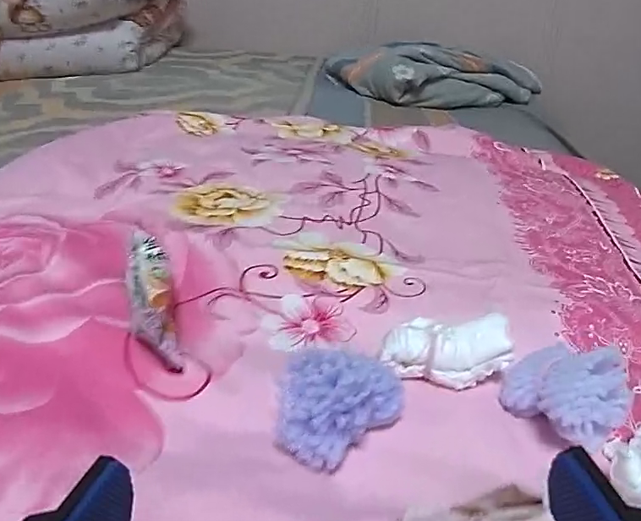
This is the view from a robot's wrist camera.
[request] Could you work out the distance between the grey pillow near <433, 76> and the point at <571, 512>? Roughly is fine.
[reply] about 1159 millimetres
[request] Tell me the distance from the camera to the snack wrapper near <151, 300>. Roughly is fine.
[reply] about 304 millimetres
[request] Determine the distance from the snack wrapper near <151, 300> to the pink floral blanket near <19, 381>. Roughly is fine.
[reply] about 96 millimetres
